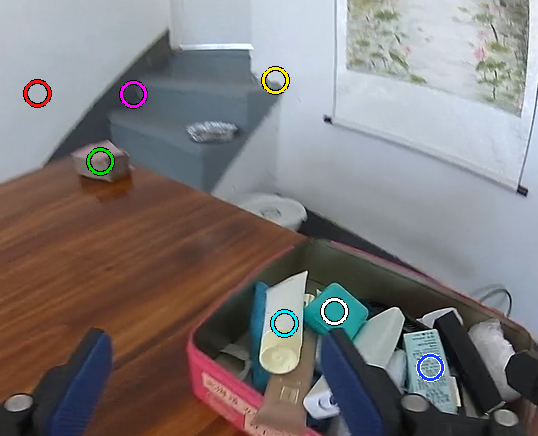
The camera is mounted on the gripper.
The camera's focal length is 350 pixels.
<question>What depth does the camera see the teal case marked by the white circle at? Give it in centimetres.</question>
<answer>22.6 centimeters</answer>
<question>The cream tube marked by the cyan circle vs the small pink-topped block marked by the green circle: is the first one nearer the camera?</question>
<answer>Yes</answer>
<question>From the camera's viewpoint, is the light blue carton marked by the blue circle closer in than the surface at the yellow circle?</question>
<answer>Yes</answer>
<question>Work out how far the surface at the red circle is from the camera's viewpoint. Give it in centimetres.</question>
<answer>143.9 centimeters</answer>
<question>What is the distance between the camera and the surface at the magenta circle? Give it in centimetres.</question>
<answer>188.1 centimeters</answer>
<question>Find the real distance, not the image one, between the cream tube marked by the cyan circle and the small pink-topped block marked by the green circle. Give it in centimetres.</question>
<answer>50.0 centimeters</answer>
